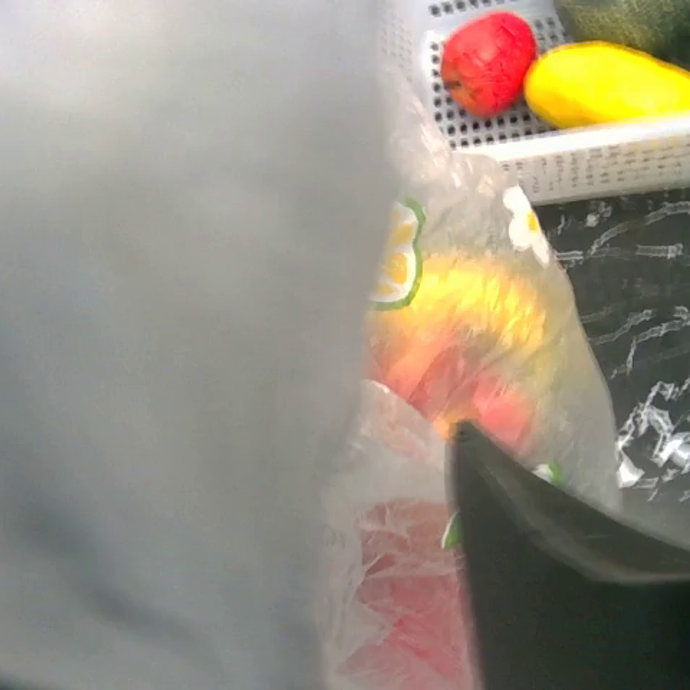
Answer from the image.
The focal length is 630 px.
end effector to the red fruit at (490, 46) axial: 0.356 m
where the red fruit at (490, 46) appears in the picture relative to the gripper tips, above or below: above
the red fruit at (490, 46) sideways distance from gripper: right: 0.098 m
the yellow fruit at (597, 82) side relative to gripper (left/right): right
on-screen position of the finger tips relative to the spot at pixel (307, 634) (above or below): above
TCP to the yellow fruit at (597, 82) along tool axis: 0.306 m
